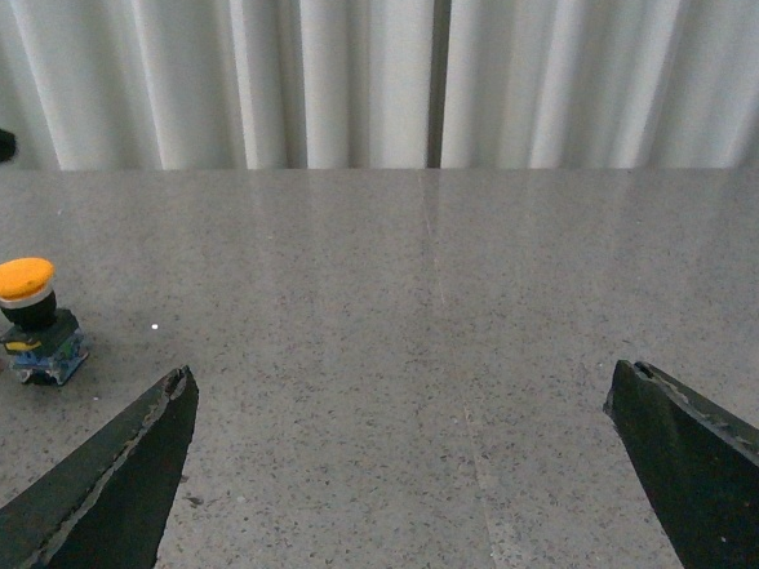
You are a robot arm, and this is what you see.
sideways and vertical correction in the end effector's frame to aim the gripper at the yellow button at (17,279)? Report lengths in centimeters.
20 cm to the left and 9 cm down

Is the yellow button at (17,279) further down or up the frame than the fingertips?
up

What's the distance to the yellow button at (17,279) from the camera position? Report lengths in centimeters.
30 cm

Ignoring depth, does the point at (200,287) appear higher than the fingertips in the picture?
yes

